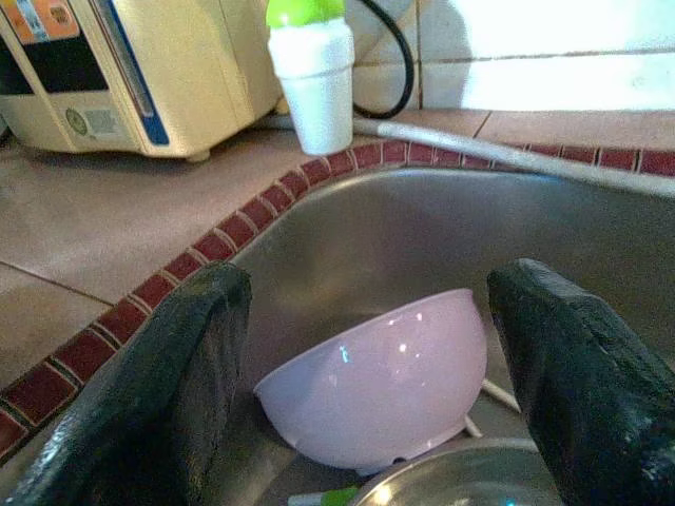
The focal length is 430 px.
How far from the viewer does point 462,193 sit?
26.1 centimetres

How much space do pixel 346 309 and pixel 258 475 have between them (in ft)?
0.38

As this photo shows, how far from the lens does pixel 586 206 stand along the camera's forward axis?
22.9cm

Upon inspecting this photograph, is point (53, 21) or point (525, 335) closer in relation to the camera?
point (525, 335)

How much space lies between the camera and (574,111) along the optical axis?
288 mm

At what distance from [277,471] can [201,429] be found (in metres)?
0.21

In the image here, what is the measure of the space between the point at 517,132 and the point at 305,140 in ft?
0.46

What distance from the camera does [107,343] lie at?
0.575 feet

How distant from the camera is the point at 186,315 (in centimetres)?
6.9

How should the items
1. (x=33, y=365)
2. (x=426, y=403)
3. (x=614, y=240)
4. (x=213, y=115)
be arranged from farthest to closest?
(x=213, y=115) → (x=614, y=240) → (x=426, y=403) → (x=33, y=365)

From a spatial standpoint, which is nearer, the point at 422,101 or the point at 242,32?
the point at 242,32

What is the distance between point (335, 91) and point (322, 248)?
0.326ft

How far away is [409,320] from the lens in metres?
0.20

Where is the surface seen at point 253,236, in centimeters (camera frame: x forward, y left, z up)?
(24.1, 4.7, 0.5)

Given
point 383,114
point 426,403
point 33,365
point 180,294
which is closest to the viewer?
point 180,294

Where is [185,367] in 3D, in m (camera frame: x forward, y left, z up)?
(0.062, 0.022, -0.018)

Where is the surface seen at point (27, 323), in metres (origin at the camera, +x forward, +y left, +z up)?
(0.188, 0.137, -0.034)

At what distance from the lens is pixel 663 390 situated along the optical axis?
2.18 inches

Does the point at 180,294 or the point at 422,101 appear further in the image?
the point at 422,101

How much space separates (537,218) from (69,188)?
329mm

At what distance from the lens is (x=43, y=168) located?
37.0cm

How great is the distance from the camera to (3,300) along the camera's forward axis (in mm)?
206

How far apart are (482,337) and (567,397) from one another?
16.9cm
